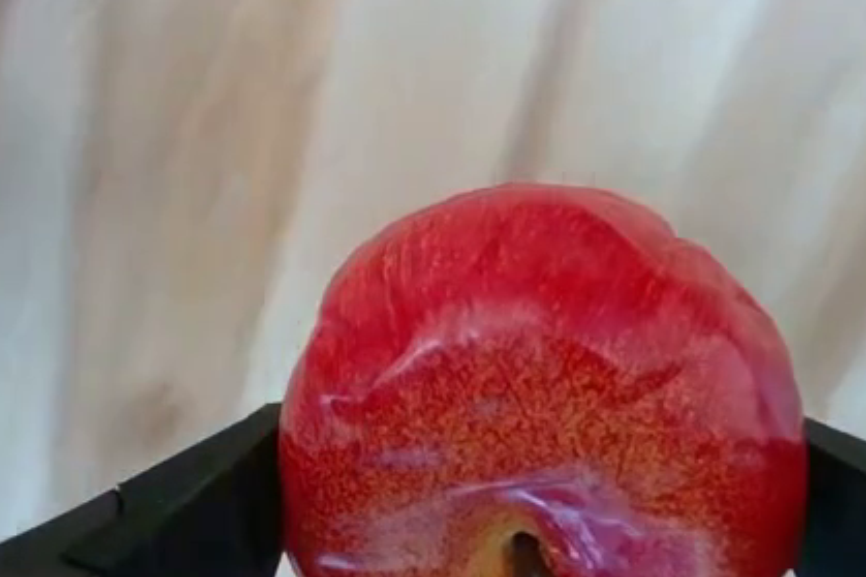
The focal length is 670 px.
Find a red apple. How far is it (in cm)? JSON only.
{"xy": [540, 437], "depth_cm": 7.8}
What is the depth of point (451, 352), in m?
0.08
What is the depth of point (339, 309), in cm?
8.6
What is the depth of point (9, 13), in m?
0.12
